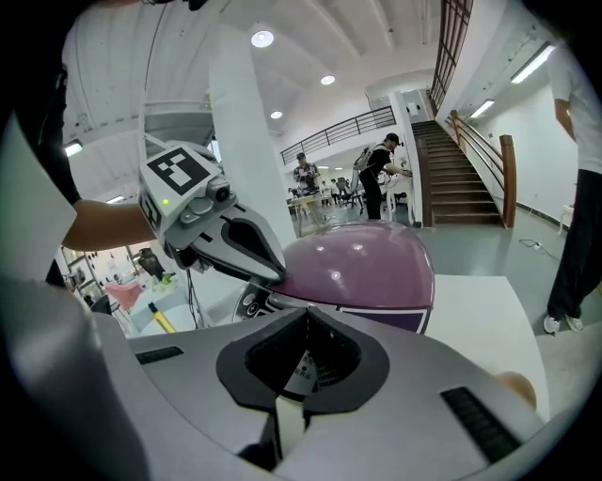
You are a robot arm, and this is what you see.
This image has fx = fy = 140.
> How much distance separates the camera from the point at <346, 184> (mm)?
4955
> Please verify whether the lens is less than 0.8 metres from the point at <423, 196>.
No.
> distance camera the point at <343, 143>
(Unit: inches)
210.9
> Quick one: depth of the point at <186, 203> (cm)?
11.1
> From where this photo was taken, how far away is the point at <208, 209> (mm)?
131
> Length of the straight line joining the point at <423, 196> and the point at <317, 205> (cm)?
164.7
